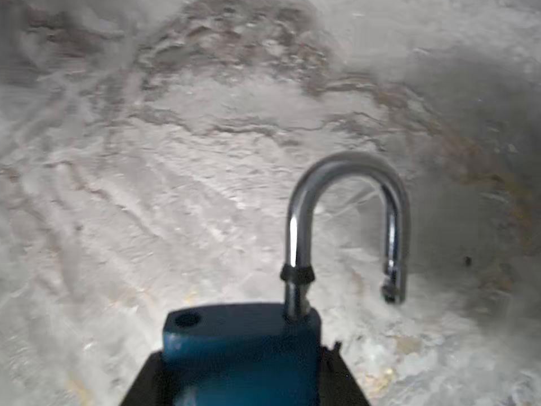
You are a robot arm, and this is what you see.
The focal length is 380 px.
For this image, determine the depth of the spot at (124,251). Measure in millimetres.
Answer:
216 millimetres.
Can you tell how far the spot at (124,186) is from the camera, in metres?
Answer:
0.217 metres.
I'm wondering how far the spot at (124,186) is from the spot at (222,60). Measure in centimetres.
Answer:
8.9 centimetres.
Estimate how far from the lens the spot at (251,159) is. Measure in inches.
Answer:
7.6 inches.
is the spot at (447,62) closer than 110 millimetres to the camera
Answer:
No.
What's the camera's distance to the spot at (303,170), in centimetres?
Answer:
18.5 centimetres.
